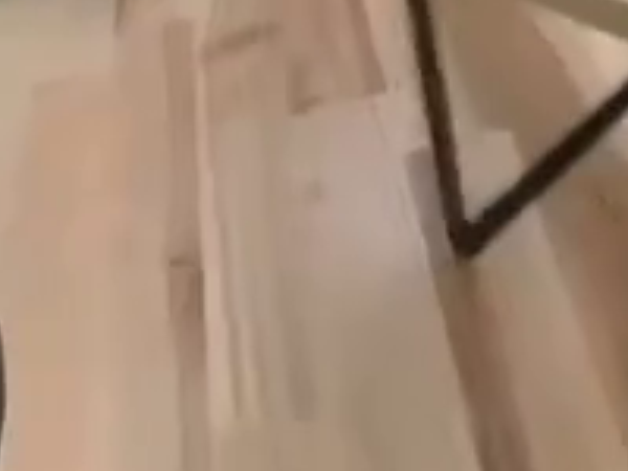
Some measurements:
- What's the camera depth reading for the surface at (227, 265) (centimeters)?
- It's about 41.1 centimeters away.
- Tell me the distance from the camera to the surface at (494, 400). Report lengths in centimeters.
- The depth is 34.6 centimeters.
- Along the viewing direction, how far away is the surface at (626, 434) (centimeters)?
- I'd estimate 32.8 centimeters.
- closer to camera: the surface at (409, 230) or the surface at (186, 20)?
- Going with the surface at (409, 230).
